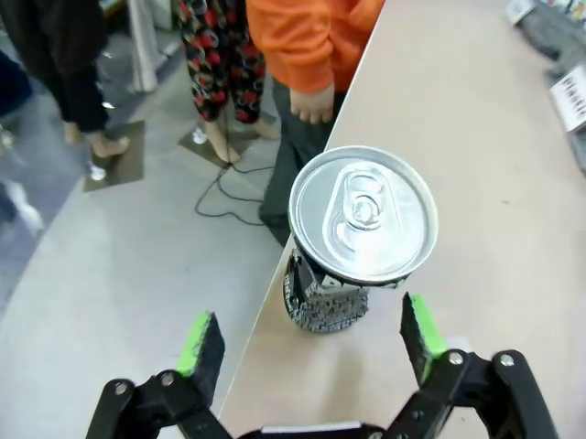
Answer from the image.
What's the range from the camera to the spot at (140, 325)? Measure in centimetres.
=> 100.4 centimetres
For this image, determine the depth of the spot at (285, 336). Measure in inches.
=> 7.5 inches
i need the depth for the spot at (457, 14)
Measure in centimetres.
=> 49.2 centimetres
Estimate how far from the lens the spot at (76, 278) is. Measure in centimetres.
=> 105.8 centimetres
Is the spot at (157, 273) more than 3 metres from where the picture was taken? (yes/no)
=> no
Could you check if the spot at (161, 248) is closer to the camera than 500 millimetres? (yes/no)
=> no
